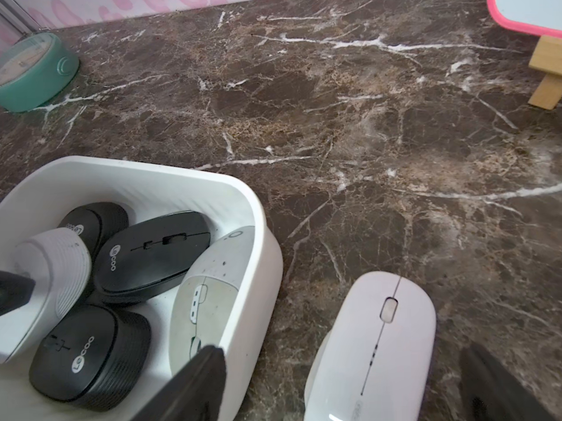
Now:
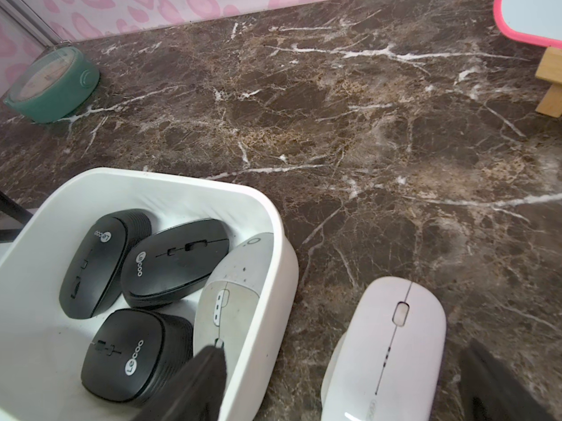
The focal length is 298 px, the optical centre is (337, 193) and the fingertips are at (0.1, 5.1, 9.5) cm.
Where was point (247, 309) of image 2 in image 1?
[226, 305]
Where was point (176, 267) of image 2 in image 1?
[152, 261]
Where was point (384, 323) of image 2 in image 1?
[371, 320]
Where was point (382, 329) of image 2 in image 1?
[369, 326]
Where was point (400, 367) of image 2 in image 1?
[387, 366]
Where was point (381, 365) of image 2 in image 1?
[368, 364]
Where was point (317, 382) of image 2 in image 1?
[300, 382]
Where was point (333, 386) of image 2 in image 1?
[317, 386]
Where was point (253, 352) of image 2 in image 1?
[230, 350]
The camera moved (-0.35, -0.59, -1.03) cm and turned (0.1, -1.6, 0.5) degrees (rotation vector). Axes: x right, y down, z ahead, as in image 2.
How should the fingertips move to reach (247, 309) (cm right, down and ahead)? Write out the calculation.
Match in image 1: (226, 305)
Lens distortion: small
Without the rotation = (226, 305) rotated by (-0.1, 1.6, -0.5) degrees = (236, 305)
Parallax in x = 236 − 247 = -11 px
Pixels from centre = 236 − 337 = -101 px
Depth = (focal length × move right − pixels from centre × move ahead) / parallax = (298 × (-0.35) − (-101) × (-1.03)) / (-11) = (-104.3 − 104.03) / (-11) = -208.33 / (-11) = 18.9 cm
Right of the camera ≈ -5.7 cm
Down from the camera ≈ 6.9 cm
From the fingertips = (right, down, depth) − fingertips = (-5.7, 6.9, 18.9) − (0.1, 5.1, 9.5) = (-5.8, 1.8, 9.4) cm
Between the fingers? no
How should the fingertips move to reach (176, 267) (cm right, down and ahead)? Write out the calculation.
Match in image 1: (152, 261)
Lens distortion: small
Without the rotation = (152, 261) rotated by (-0.1, 1.6, -0.5) degrees = (164, 262)
Parallax in x = 164 − 176 = -12 px
Pixels from centre = 164 − 337 = -173 px
Depth = (focal length × move right − pixels from centre × move ahead) / parallax = (298 × (-0.35) − (-173) × (-1.03)) / (-12) = (-104.3 − 178.19) / (-12) = -282.49 / (-12) = 23.5 cm
Right of the camera ≈ -12.7 cm
Down from the camera ≈ 5.5 cm
From the fingertips = (right, down, depth) − fingertips = (-12.7, 5.5, 23.5) − (0.1, 5.1, 9.5) = (-12.8, 0.4, 14.0) cm
Between the fingers? no
